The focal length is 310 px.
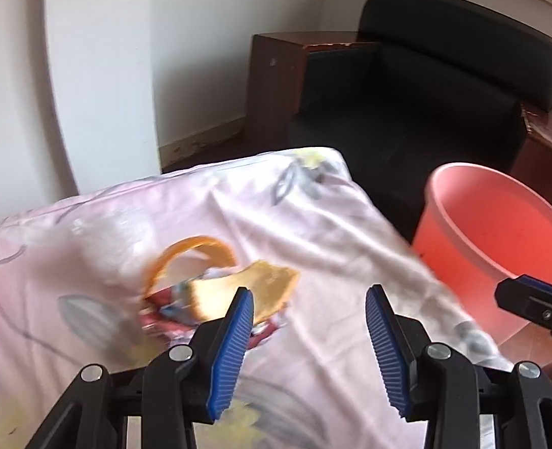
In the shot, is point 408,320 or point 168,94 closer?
point 408,320

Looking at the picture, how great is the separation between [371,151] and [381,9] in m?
0.711

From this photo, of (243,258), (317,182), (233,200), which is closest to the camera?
(243,258)

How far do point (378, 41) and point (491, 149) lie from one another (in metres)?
0.575

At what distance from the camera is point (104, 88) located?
25.07 inches

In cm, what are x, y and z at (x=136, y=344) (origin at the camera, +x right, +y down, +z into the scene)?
(-10.1, 8.5, 19.7)

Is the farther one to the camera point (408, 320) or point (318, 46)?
point (318, 46)

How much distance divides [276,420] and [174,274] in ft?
0.434

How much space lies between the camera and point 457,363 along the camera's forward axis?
65 millimetres

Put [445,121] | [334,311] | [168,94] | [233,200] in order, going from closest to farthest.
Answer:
[334,311] < [233,200] < [445,121] < [168,94]

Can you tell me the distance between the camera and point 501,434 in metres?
0.050

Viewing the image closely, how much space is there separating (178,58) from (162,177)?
2.954 ft

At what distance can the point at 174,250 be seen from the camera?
0.699 feet

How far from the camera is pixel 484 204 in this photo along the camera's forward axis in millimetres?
373

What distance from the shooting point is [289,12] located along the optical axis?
1196mm

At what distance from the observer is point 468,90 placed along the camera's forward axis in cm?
82.5

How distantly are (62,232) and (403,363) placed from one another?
30.6 cm

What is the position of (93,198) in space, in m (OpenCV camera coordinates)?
(-0.186, -0.025, 0.278)

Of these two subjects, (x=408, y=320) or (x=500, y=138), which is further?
(x=500, y=138)

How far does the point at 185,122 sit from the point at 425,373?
1265 mm

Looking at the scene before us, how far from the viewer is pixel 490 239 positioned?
0.390 meters

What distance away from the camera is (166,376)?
69mm

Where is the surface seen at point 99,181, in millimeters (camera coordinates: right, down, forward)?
(-500, -116, 773)
